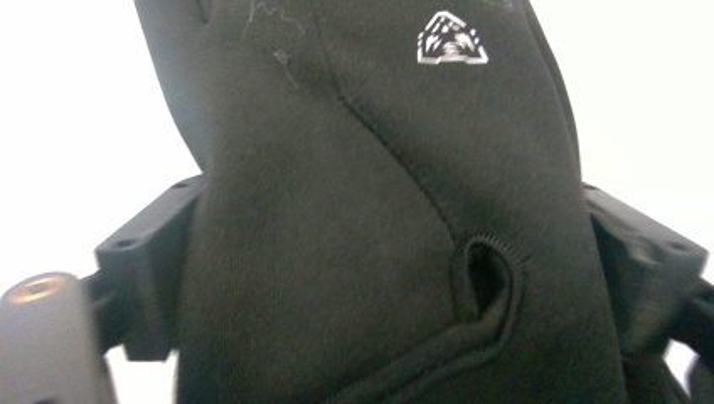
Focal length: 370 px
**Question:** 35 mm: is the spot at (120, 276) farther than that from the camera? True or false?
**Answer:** true

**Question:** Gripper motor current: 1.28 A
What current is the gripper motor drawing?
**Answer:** 1.28 A

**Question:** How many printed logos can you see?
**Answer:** Just one.

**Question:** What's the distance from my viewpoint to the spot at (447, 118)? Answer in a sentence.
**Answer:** The camera is separated from the spot at (447, 118) by 76 mm.

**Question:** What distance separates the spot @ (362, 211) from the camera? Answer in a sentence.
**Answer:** Along the camera's viewing axis, the spot @ (362, 211) is 73 mm out.

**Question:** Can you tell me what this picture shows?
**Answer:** It is a close-up of a dark fabric item with a seam, a stitched opening and a small white logo, set between the dark jaws of a gripper against a bright white background.

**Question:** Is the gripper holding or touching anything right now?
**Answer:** Yes, a dark, soft fabric item with stitched seams is between its jaws.

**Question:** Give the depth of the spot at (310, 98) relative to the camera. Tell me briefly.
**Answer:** The camera depth at the spot at (310, 98) is 80 mm.

